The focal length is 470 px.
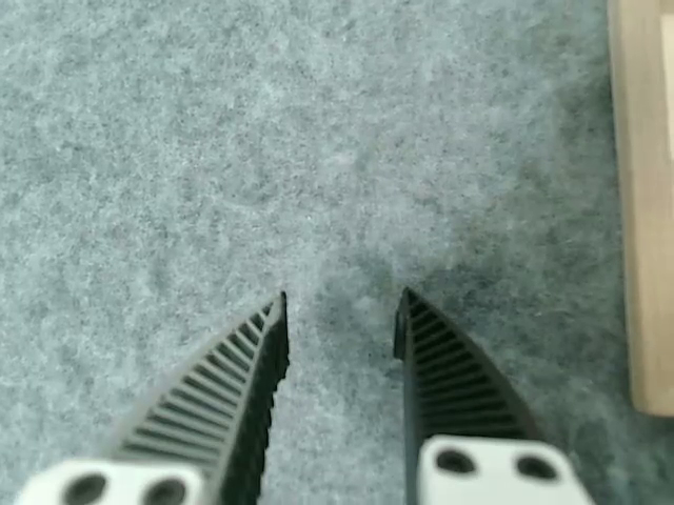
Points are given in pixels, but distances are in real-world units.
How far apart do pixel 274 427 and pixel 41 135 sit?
0.137 metres

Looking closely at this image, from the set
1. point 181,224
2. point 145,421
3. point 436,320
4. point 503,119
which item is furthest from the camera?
point 181,224

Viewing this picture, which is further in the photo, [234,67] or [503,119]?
[234,67]

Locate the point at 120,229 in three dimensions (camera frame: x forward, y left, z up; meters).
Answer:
(0.165, 0.074, 0.009)

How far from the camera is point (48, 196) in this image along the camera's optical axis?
0.571 feet

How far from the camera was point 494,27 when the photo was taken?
0.465ft

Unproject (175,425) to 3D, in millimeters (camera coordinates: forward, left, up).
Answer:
(86, 29, -31)

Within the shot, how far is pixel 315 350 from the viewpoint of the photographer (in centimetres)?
14.3

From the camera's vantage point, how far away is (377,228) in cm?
14.3

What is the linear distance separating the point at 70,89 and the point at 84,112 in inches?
0.46

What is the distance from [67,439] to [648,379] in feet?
0.572

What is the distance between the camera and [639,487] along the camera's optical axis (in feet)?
0.401

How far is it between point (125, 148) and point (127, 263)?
41 mm

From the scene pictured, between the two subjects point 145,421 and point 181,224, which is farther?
point 181,224

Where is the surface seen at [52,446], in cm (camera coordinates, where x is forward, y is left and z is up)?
(16.1, 9.6, -6.5)

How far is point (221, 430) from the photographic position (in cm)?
8.4

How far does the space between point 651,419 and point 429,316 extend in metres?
0.065

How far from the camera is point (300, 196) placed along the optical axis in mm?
150

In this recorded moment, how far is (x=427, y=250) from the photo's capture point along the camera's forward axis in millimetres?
139

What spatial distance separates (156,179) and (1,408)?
0.097 metres

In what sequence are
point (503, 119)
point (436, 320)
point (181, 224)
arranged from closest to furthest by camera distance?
point (436, 320), point (503, 119), point (181, 224)

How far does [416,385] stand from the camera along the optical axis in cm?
9.5
